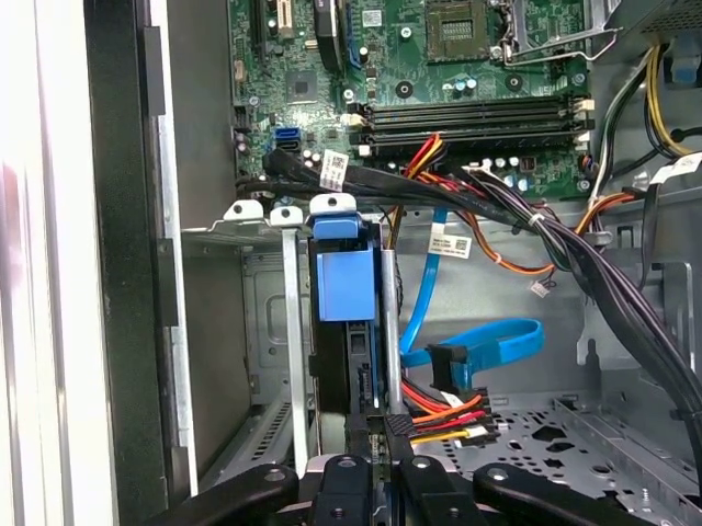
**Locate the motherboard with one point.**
439,66

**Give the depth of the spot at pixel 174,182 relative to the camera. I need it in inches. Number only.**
6

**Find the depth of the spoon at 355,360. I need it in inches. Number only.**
Spoon not visible

